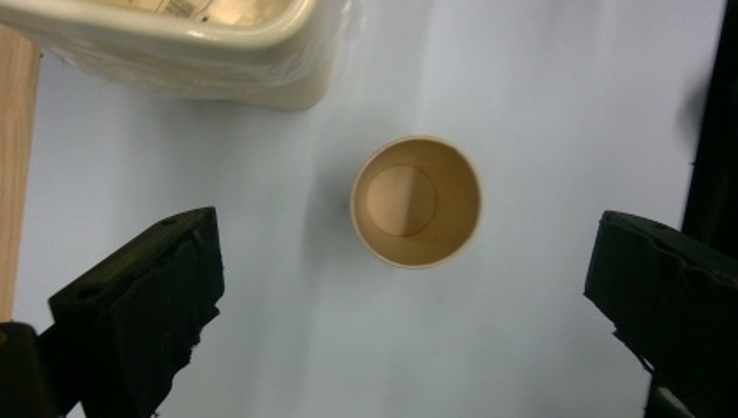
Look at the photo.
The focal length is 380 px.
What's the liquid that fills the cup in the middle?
There's no liquid; the cup is empty.

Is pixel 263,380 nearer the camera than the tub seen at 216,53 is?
no

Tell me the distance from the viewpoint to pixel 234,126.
0.28 m

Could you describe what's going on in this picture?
An open, empty tan cup sits on a pale surface, seen from above between two dark gripper fingers. Part of a cream-coloured bin or tub with a clear plastic liner shows at the top left. A wood-toned strip runs down the left edge, and there is a dark area on the right.

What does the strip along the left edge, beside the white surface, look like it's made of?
Wood, or something wood-look.

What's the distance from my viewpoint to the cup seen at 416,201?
0.29 m

